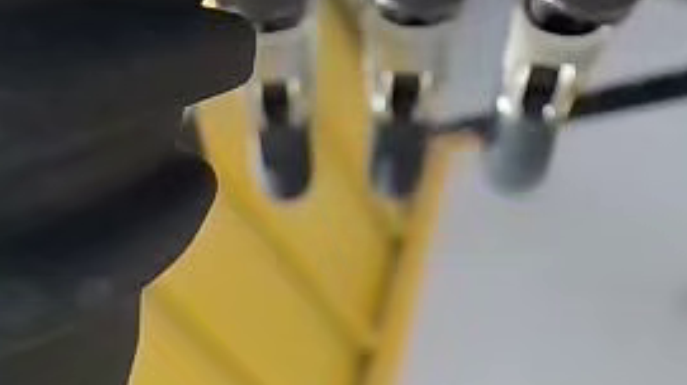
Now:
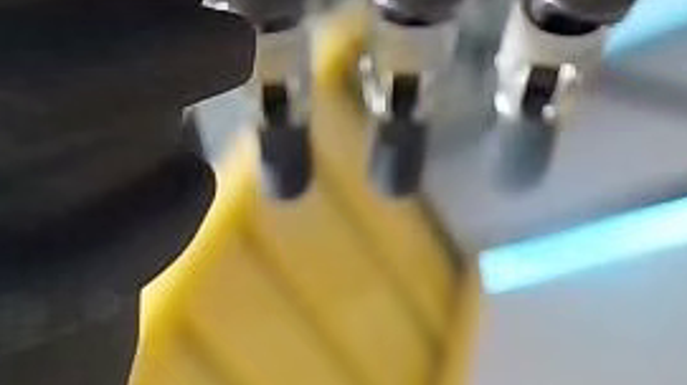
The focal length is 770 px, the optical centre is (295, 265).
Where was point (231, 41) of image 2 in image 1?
on the gripper
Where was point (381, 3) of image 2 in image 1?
on the gripper
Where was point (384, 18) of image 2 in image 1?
on the gripper
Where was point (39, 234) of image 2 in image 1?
on the gripper
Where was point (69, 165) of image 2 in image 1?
on the gripper
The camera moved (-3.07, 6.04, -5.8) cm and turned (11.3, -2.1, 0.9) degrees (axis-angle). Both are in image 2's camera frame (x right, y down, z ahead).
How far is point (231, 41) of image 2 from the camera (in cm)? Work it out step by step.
Match in image 1: it moves with the camera, so can't triangulate
Depth by eye ≈ 7.0 cm
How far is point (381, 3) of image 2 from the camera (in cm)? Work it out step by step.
Match in image 1: it moves with the camera, so can't triangulate
Depth by eye ≈ 13.2 cm
